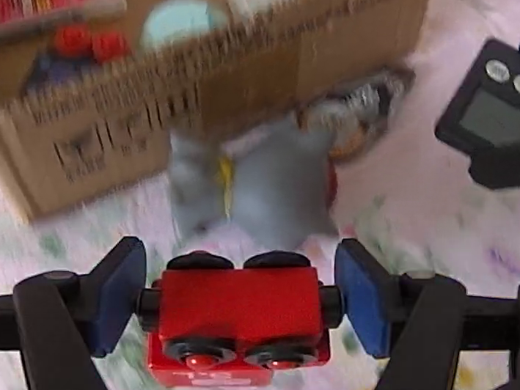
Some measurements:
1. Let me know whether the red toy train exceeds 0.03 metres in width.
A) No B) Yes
B
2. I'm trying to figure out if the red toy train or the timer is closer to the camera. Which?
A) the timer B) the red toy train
B
